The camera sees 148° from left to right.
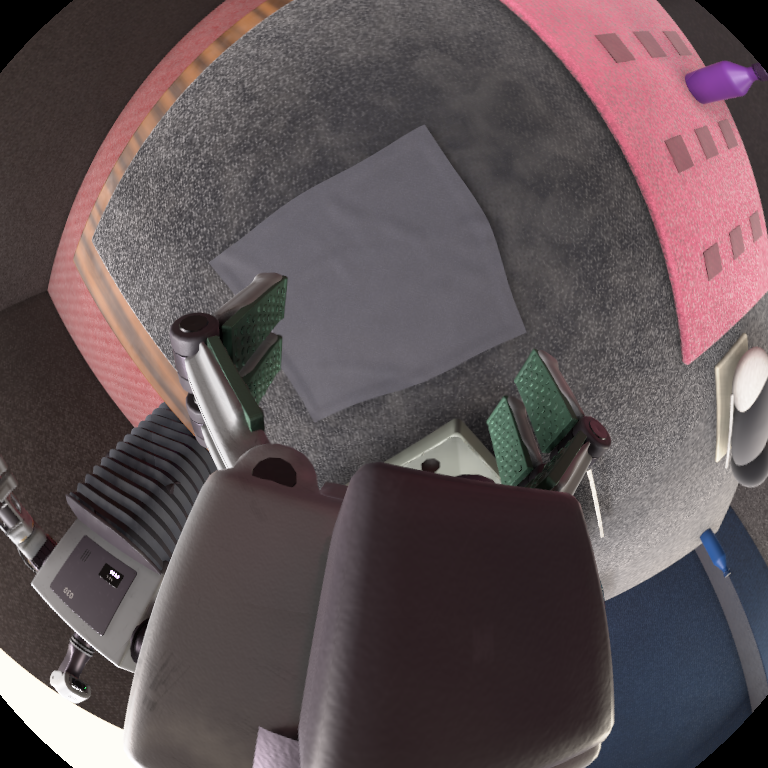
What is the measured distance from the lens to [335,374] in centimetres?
37.3

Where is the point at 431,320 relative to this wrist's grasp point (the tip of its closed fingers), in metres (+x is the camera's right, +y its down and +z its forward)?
(0.045, -0.059, 0.194)

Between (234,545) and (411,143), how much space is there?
34.2 cm

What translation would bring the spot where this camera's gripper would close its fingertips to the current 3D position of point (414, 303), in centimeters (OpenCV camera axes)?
(2.6, -7.7, 18.6)

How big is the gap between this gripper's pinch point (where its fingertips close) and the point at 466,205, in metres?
0.23

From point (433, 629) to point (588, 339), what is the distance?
40.4 centimetres

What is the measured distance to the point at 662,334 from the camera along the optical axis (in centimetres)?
29.5

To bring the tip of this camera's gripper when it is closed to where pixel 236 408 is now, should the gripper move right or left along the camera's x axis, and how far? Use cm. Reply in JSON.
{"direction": "left", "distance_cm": 4.0}

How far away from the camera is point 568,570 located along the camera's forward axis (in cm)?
2.4

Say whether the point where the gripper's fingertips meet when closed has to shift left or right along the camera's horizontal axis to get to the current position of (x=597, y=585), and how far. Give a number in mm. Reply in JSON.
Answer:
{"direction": "right", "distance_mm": 16}

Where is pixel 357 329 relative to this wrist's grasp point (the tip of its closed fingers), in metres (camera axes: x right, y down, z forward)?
(-0.039, -0.051, 0.207)

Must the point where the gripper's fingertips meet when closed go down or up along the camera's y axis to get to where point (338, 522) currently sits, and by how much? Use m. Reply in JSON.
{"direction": "down", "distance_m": 0.029}

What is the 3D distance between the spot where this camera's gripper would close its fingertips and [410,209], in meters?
0.22

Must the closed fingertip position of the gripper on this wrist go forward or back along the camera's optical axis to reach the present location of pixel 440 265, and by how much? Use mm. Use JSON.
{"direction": "forward", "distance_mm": 163}

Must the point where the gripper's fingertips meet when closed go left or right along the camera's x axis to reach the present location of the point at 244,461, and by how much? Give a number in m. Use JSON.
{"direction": "left", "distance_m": 0.034}

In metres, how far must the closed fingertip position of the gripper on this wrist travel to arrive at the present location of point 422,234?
0.21

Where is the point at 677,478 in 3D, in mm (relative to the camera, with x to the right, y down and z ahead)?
(671, 216, 419)

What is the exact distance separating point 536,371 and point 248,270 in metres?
0.33

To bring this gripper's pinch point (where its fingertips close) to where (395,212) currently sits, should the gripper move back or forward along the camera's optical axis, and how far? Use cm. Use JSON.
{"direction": "forward", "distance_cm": 14.1}

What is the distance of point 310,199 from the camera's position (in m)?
0.27
